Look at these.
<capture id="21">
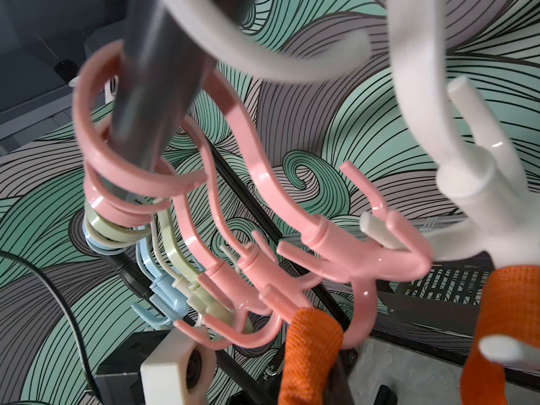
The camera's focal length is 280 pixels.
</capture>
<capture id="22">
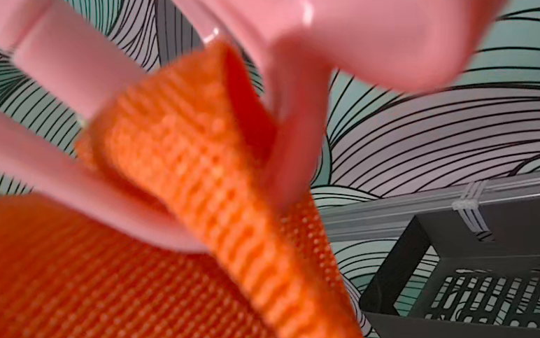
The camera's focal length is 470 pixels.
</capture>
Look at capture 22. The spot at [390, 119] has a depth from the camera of 18 inches.
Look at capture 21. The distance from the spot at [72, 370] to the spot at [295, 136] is 27 inches.
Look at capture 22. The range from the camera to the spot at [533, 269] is 15 inches.
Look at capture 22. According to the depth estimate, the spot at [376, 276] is 16 inches from the camera.
